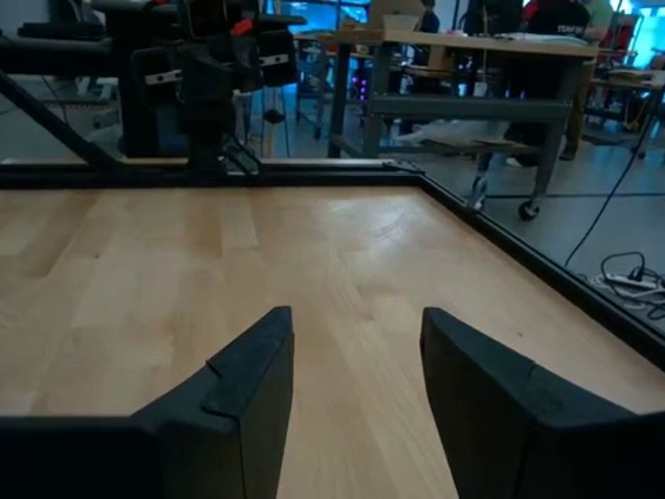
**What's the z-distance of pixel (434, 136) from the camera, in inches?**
103.7 inches.

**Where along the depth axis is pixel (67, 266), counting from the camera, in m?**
0.447 meters.

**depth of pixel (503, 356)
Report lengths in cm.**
7.8 centimeters.

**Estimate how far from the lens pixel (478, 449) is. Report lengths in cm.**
7.5 centimeters.

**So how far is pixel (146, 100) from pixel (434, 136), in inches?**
91.7 inches.

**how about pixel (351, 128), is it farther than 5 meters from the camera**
No.

